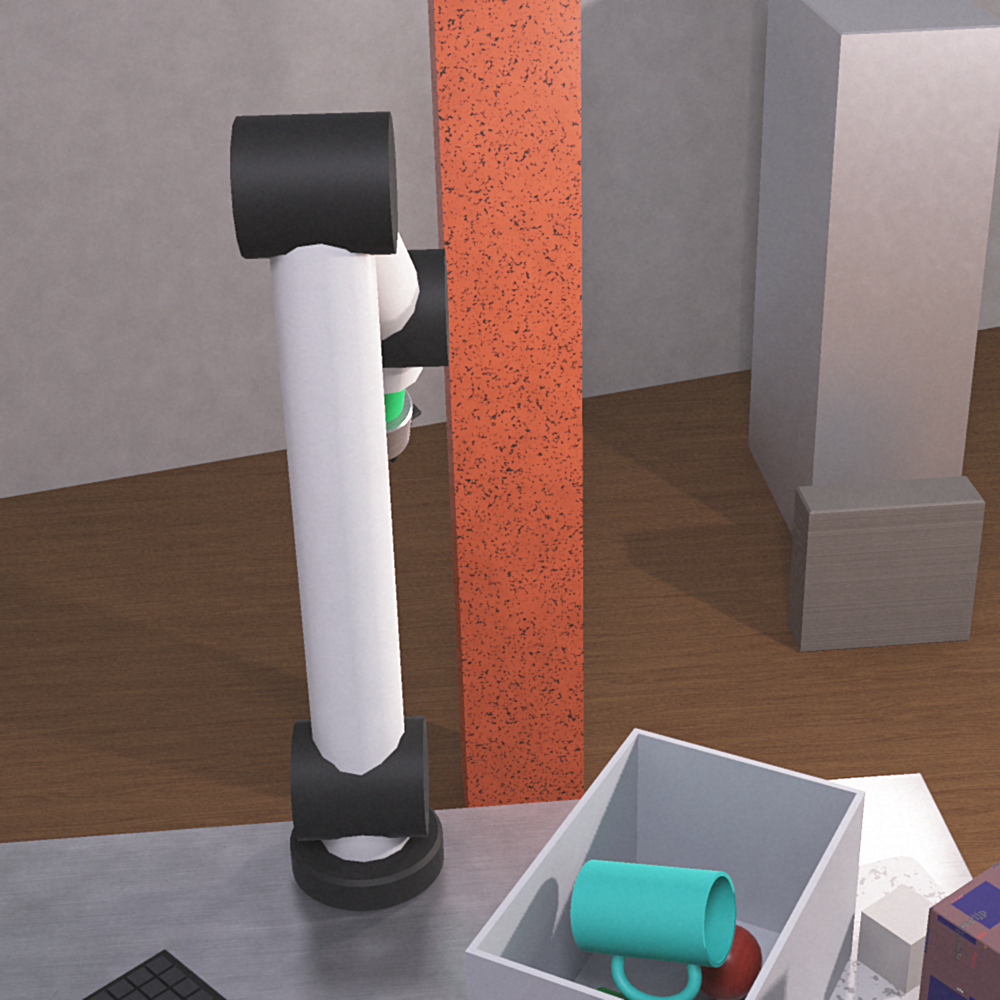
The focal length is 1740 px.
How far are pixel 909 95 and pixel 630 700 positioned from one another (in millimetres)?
1193

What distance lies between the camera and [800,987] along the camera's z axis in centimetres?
130.8

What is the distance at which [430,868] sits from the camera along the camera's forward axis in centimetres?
154.1

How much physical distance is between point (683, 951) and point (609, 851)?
18.9cm

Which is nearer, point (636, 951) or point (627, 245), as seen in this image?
point (636, 951)

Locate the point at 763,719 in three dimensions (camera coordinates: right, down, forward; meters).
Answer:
(0.467, 0.389, 3.082)

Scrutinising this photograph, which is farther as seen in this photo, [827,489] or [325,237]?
[827,489]

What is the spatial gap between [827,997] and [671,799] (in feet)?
0.663

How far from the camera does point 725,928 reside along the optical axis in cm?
131.9

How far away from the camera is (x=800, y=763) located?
2966 mm

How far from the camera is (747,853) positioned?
146.1cm

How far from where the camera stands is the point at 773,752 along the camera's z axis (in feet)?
9.828

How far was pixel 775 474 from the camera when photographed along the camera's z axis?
378.0 centimetres

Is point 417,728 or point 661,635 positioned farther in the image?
point 661,635

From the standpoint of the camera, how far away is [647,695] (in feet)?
10.361

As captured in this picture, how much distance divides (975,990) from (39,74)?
292.7 centimetres

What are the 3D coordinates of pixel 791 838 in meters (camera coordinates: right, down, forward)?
(0.240, 0.279, 1.432)

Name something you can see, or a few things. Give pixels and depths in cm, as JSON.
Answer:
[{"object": "mug", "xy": [654, 918], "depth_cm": 127.8}]
